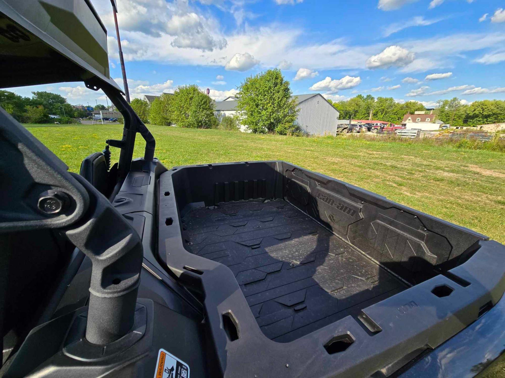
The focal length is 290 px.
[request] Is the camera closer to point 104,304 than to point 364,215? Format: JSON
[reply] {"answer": true}
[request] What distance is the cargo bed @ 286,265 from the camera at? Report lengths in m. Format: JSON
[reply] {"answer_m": 1.47}
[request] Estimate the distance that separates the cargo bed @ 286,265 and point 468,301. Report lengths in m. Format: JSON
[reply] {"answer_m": 0.81}
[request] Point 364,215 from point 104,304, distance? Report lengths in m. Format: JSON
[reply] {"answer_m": 1.28}
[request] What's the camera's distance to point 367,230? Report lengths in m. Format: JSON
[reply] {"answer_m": 1.49}
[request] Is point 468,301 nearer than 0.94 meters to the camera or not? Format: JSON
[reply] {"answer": false}
